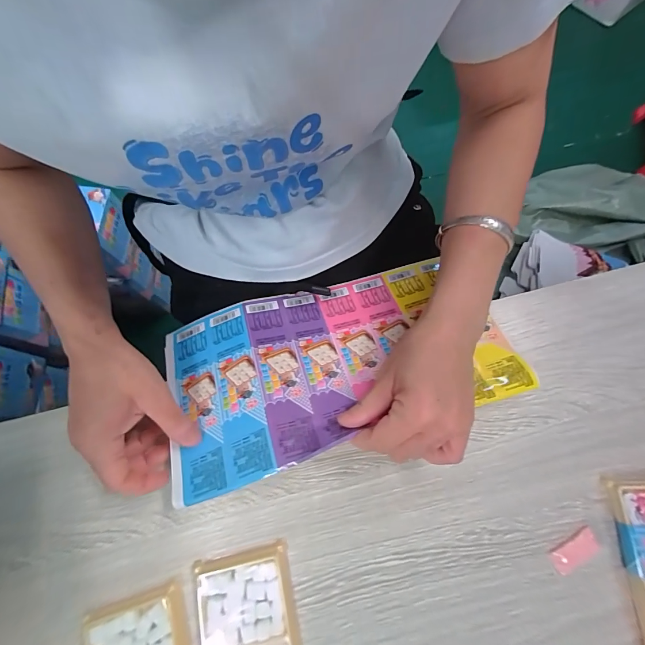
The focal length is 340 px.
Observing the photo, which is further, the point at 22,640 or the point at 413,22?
the point at 22,640

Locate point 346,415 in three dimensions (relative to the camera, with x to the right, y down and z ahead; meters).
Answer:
(0.019, 0.075, 0.274)

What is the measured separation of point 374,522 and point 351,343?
163mm

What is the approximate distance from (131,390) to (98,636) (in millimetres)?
199

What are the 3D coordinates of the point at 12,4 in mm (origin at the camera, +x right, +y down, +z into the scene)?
(-137, -140, 146)

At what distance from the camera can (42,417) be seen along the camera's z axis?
328mm

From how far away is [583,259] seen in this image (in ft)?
2.407

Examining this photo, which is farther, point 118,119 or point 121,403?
point 121,403

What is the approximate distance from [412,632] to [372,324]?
0.265 metres

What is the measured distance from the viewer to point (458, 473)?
0.314 metres

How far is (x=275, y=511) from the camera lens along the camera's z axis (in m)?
0.303

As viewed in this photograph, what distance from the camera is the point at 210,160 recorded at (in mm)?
207

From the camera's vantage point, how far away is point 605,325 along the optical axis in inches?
14.29

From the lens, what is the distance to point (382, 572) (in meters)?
0.295

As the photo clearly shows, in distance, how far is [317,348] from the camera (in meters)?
0.333

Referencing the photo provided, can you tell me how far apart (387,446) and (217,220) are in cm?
24.9

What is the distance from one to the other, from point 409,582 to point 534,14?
42.7cm

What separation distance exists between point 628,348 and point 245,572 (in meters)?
0.435

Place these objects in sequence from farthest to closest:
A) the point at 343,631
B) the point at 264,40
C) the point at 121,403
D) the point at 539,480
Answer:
the point at 539,480 > the point at 343,631 > the point at 121,403 > the point at 264,40

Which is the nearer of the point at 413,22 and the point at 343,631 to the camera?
the point at 413,22

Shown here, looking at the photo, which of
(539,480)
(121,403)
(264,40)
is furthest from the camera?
(539,480)

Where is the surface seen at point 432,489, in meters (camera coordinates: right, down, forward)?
(0.100, 0.153, 0.311)

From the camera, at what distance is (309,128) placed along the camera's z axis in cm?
21.1
